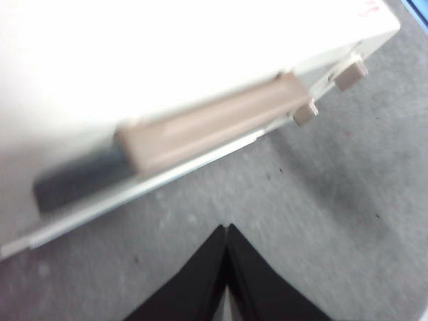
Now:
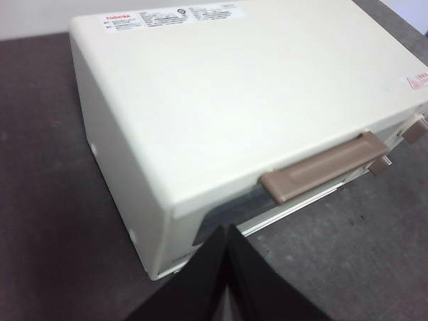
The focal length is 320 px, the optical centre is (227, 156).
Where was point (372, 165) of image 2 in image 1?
[296, 113]
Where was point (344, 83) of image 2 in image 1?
out of view
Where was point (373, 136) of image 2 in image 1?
[294, 79]
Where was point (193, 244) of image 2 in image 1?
[42, 212]
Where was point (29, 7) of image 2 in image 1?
out of view
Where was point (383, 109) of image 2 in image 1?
[313, 43]
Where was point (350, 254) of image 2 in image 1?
[262, 212]
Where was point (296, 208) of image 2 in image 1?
[208, 160]
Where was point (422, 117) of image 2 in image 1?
[359, 59]
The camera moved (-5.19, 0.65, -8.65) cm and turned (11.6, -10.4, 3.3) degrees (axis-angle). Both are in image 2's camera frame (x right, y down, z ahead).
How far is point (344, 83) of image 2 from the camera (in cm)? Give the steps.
Match in image 1: out of view, so can't triangulate
Depth ≈ 31.9 cm
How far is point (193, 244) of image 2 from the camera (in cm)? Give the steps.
Match in image 1: (42, 212)
Lens distortion: small
Without the rotation = (42, 212) rotated by (-11.6, 10.4, -3.3) degrees = (110, 283)
Shift in x = 110 − 193 = -83 px
Pixels from centre = 110 − 227 = -117 px
Depth = (focal length × move right − pixels from centre × move ahead) ÷ shift = (320 × (-5.19) − (-117) × (-8.65)) ÷ (-83) = (-1660.8 − 1012.05) ÷ (-83) = -2672.85 ÷ (-83) = 32.2 cm
